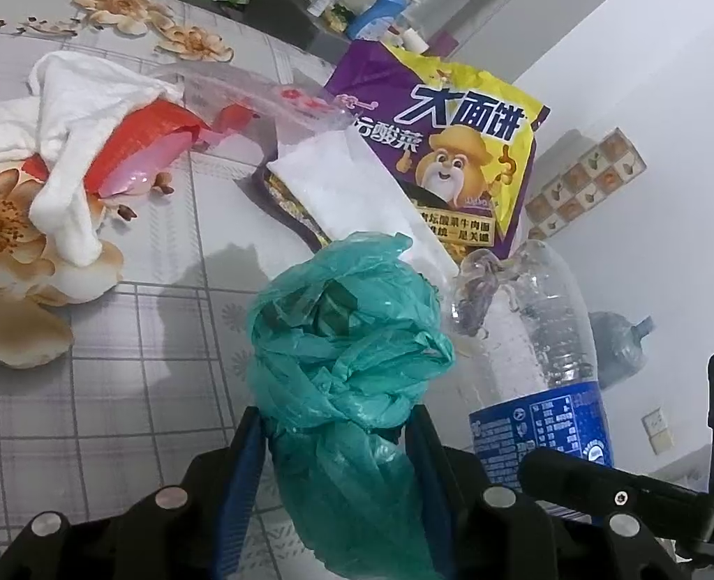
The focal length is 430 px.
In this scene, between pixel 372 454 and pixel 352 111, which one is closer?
pixel 372 454

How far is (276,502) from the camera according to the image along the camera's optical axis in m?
0.15

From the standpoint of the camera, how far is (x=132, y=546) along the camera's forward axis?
57 millimetres

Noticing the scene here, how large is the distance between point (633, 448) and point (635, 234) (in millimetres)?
850

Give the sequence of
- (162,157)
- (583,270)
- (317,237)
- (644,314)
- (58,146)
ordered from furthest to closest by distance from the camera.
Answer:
(583,270) → (644,314) → (317,237) → (162,157) → (58,146)

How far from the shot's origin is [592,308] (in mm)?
1544

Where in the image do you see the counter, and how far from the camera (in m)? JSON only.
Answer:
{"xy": [70, 358], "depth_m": 0.128}

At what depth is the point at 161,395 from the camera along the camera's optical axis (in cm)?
14.5

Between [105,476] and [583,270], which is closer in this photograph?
[105,476]

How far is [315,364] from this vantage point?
0.11 metres

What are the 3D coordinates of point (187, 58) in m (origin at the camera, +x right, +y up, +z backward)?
(-0.133, 0.189, -0.289)

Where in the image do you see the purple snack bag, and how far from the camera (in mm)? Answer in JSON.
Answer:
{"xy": [447, 149], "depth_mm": 291}

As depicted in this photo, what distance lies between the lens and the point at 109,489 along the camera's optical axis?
0.367 feet

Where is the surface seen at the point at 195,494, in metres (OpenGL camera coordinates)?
(-0.032, -0.041, -0.075)

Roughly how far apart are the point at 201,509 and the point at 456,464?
0.184ft

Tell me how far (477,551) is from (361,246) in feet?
0.30

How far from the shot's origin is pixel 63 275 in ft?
0.47

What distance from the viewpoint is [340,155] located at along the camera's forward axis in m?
0.28

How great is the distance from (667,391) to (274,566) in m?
1.72
